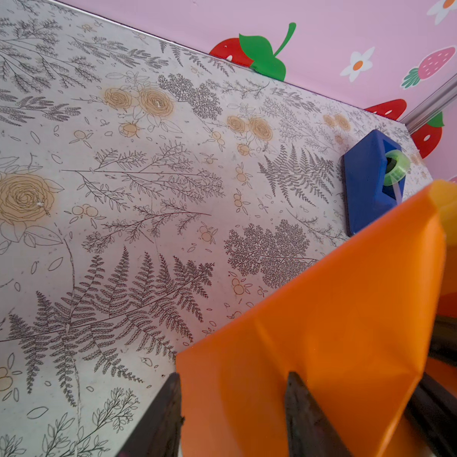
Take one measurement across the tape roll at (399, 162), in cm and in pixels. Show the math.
Actual size ≈ 4.4 cm
Edge pixels: (396, 182), (398, 150)
Size in the image = √((398 − 396)² + (182 − 150)²) = 32 px
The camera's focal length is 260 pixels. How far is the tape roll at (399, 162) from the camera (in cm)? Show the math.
Depth = focal length × actual size ÷ size in the image = 260 × 4.4 ÷ 32 = 35.8 cm
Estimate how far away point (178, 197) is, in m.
0.267
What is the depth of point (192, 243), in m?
0.254
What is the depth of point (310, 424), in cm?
6.9
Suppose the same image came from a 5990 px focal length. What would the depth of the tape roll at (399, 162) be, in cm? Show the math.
Depth = focal length × actual size ÷ size in the image = 5990 × 4.4 ÷ 32 = 823.6 cm
